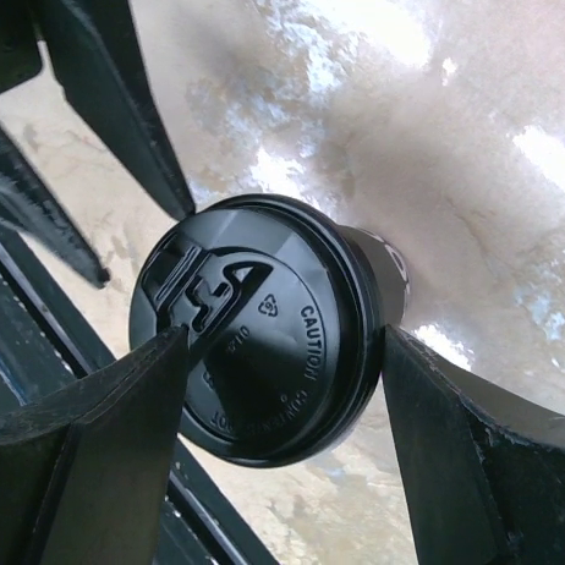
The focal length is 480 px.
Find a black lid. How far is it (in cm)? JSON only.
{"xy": [270, 292], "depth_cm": 14.4}
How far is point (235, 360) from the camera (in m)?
0.148
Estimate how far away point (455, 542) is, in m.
0.084
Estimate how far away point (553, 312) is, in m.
0.221
